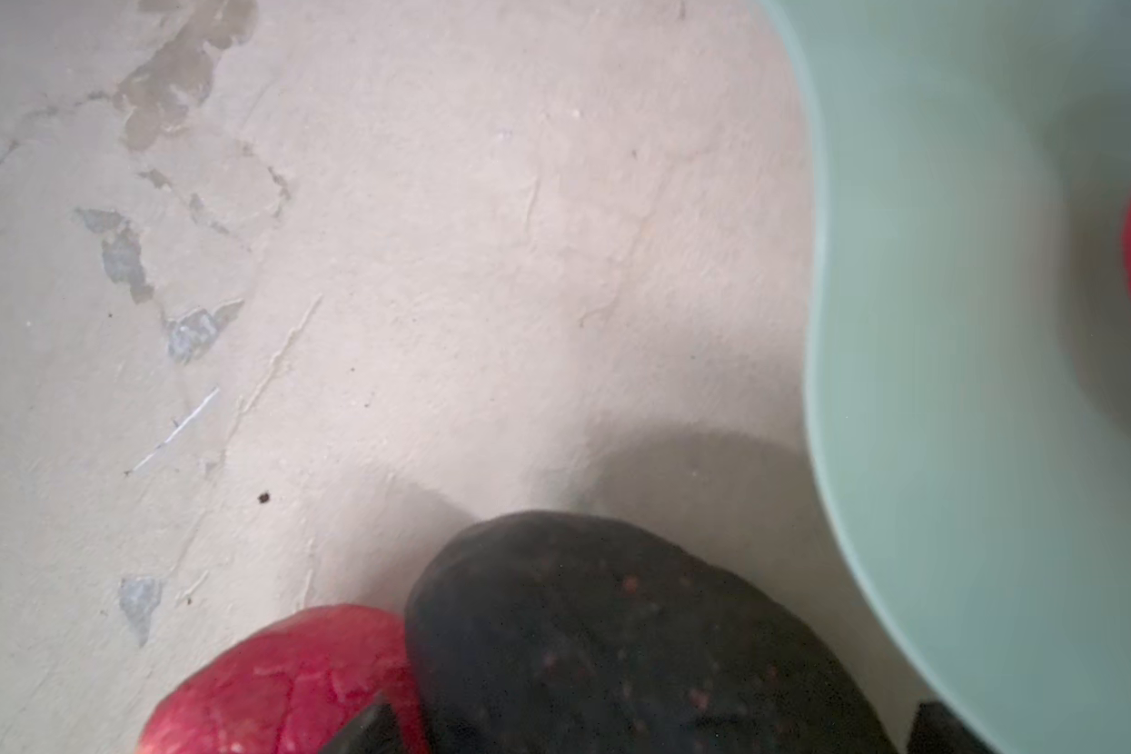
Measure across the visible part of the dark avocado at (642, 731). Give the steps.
Actual span: about 6.2 cm
Endpoints: (428, 731), (883, 731)
Span in the image = 883 - 428 = 455 px
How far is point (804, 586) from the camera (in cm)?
11.6
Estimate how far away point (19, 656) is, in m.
0.181
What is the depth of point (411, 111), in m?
0.151
